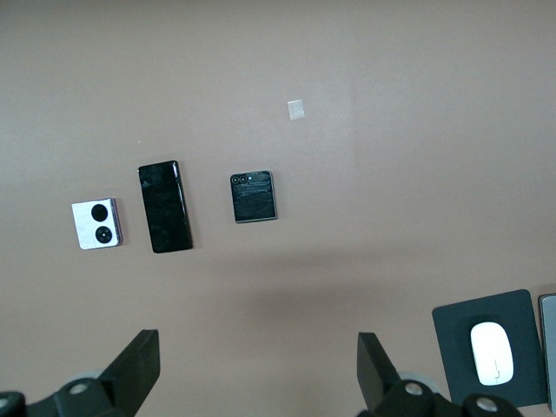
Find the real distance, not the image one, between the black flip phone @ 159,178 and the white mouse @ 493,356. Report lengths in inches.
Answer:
The real-world distance between the black flip phone @ 159,178 and the white mouse @ 493,356 is approximately 24.9 in.
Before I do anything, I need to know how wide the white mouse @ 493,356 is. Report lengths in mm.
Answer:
A gripper closing on the white mouse @ 493,356 needs an opening of about 58 mm.
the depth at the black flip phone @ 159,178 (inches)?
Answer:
The depth of the black flip phone @ 159,178 is 22.9 in.
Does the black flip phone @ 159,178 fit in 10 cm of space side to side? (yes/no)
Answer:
Yes.
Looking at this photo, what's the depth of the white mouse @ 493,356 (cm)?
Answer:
Seen from the camera, the white mouse @ 493,356 lies at a depth of 54.7 cm.
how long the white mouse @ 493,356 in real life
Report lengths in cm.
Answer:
The span of the white mouse @ 493,356 along its longest direction is 10.4 cm.
